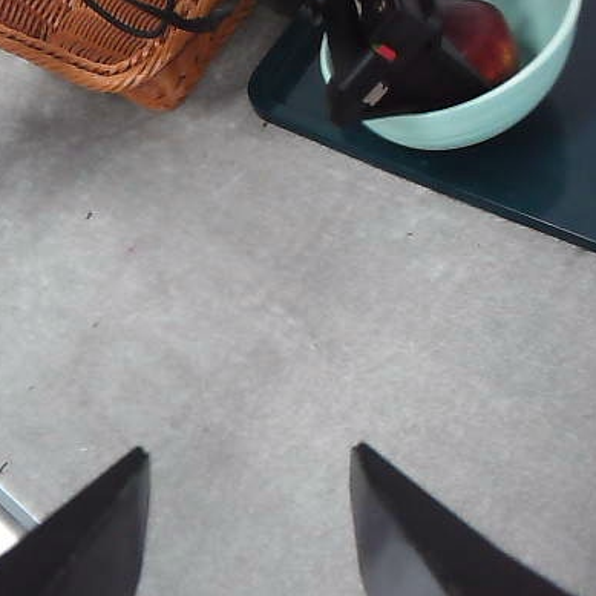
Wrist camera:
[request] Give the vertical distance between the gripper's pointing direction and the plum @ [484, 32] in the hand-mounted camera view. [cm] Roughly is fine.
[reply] up: 7 centimeters
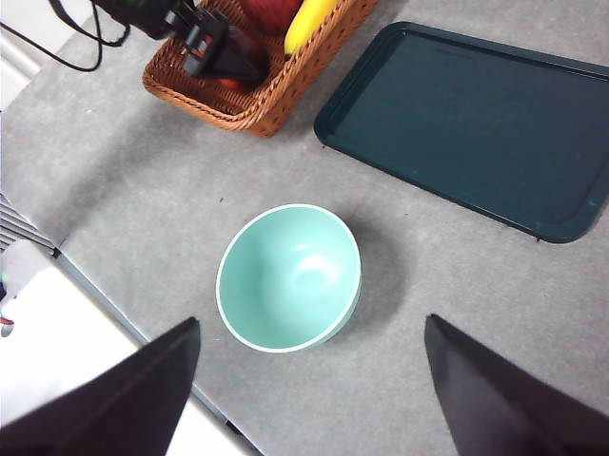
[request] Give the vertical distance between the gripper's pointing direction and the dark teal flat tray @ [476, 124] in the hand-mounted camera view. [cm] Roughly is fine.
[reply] up: 2 centimeters
